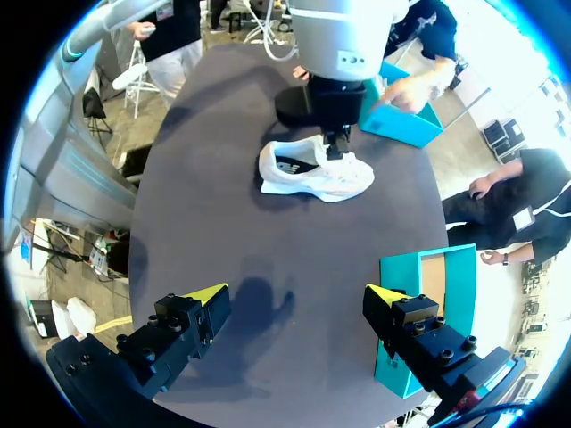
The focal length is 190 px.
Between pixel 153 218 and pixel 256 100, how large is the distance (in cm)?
45.7

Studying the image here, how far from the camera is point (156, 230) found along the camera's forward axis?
1.166ft

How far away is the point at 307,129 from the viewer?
0.501m

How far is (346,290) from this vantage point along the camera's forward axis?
0.412 metres

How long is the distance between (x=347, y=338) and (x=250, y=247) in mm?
322

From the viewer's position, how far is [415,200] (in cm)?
52.2

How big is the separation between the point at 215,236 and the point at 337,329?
355 millimetres

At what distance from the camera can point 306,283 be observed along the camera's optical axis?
1.308 ft

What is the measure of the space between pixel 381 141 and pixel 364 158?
0.124 meters

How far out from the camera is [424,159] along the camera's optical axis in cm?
58.9

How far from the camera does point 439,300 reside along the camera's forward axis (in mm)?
448

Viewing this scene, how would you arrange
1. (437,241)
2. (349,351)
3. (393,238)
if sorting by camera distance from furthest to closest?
(437,241)
(393,238)
(349,351)

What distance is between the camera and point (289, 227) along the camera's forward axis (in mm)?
422

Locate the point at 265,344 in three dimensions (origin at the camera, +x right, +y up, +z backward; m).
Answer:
(-0.072, -0.279, -0.346)

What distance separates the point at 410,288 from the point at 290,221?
0.307 metres

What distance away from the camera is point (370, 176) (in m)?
0.433

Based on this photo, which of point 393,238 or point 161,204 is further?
point 393,238

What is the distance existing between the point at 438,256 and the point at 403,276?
26.6 centimetres

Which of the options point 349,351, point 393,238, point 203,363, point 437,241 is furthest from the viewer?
point 437,241

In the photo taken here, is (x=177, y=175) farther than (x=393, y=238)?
No

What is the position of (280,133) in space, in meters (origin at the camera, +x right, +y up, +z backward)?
(-0.048, 0.238, -0.480)

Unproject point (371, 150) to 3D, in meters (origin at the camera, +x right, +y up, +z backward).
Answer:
(0.232, 0.217, -0.532)

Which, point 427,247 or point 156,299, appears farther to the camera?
point 427,247
